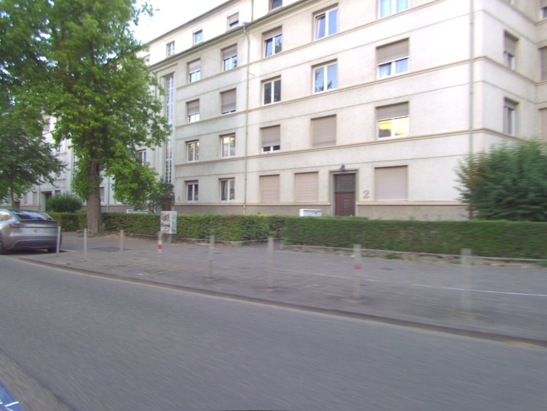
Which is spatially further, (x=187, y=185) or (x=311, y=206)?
(x=187, y=185)

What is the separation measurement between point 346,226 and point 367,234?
67 cm

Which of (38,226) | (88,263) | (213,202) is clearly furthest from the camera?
(213,202)

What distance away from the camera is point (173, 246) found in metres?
13.8

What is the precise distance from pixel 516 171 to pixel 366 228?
4.91 m

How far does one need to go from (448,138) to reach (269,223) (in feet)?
28.7

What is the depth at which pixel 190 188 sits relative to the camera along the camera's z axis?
26581 mm

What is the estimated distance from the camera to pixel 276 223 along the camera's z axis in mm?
15449

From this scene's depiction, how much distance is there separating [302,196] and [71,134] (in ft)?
42.5

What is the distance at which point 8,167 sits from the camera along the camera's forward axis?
79.9 ft

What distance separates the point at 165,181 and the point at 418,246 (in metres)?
18.3

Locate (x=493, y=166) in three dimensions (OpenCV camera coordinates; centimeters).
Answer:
(694, -119, 1121)

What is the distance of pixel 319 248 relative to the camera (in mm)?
11156

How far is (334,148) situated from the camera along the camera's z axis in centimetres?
1872

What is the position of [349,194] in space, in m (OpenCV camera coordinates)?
(4.08, -0.60, 18.60)

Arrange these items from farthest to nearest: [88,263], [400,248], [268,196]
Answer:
1. [268,196]
2. [400,248]
3. [88,263]

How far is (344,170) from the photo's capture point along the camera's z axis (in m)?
18.4

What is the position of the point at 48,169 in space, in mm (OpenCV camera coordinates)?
(-16961, -2621, 24801)

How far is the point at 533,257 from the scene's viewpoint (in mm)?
9318

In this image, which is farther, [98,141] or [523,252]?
[98,141]

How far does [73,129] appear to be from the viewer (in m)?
14.6

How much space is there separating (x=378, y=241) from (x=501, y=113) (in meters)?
10.0

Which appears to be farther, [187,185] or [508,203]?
[187,185]
